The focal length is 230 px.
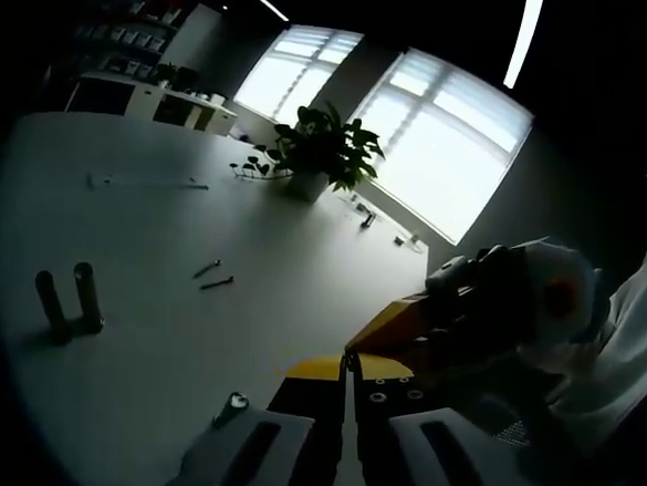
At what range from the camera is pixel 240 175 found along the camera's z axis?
2.255 feet

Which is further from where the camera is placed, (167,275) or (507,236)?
(507,236)

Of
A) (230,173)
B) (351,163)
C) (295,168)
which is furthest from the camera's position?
(351,163)

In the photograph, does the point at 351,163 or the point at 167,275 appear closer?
the point at 167,275

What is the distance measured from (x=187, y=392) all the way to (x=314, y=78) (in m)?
3.590

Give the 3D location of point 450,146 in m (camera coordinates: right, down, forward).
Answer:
(1.324, -1.047, 2.081)

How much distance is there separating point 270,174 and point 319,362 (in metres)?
0.889

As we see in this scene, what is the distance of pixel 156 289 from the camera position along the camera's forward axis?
214 mm

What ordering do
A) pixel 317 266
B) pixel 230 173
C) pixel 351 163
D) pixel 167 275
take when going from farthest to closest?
pixel 351 163 → pixel 230 173 → pixel 317 266 → pixel 167 275

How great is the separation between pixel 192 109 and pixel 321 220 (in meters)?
3.326

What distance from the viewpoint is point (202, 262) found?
0.297 meters

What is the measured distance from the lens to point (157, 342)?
0.167m

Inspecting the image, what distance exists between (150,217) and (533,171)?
2869 millimetres

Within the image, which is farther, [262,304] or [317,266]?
[317,266]

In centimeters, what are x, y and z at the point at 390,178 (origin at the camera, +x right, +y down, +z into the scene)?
(72.3, -70.6, 241.5)

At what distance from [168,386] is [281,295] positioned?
0.716ft

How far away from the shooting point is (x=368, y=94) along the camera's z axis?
2.345m

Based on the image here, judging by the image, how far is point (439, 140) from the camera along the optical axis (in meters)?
2.127

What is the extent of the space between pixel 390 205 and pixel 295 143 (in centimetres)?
183.1

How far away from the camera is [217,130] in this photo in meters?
2.714

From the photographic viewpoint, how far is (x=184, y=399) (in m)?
0.140

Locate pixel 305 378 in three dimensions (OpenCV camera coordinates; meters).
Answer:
(-0.008, 0.056, 0.086)

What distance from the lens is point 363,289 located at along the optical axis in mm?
508
